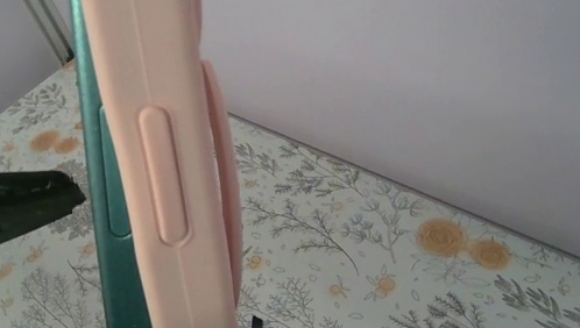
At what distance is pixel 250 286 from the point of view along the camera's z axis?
0.44 meters

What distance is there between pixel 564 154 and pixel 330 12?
0.20 metres

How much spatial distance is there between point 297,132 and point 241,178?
3.17 inches

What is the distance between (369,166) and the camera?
1.688ft

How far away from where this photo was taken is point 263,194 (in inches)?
20.03

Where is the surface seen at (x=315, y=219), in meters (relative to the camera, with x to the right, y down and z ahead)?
(0.022, 0.053, 0.480)

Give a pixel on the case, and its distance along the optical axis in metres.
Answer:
[162,133], 0.056 metres

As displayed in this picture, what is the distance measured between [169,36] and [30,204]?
0.06m

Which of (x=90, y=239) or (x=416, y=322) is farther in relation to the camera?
(x=90, y=239)

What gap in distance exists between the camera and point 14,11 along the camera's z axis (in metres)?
0.71

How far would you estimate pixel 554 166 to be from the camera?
37.7cm

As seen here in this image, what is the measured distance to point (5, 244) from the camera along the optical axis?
514mm

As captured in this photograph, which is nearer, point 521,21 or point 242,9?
point 521,21

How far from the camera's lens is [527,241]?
43.4 cm

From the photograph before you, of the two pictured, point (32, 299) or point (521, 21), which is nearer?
point (521, 21)

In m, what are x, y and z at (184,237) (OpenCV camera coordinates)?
(-0.013, 0.009, 0.061)

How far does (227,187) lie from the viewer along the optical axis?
2.74 inches

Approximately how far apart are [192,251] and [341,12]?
0.36 metres
